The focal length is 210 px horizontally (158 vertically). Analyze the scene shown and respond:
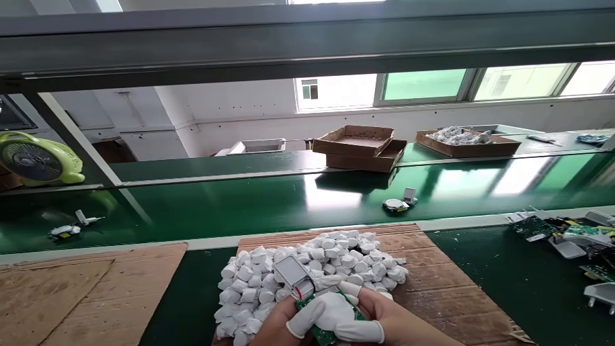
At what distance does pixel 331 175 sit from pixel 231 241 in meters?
0.538

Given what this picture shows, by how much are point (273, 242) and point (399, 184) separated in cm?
272.2

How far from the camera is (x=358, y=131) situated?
1.145m

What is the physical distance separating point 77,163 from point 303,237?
3.338ft

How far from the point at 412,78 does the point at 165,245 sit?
2572 millimetres

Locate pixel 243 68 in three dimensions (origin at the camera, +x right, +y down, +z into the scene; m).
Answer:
(-0.146, -0.310, 0.528)

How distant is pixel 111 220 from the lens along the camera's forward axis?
95.8cm

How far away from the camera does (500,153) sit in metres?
0.896

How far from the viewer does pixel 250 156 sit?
1.118 m

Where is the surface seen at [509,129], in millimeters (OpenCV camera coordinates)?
(1397, -388, 1556)

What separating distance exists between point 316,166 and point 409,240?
0.667 metres

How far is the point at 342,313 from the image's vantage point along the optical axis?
0.577ft

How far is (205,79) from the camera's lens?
1.806 feet

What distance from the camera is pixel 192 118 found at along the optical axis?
2037 millimetres

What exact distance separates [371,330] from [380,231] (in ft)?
0.958

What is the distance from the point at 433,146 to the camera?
3.465 feet

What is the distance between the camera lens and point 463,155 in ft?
2.990

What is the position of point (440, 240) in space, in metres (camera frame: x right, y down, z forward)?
(0.265, 0.179, 0.401)
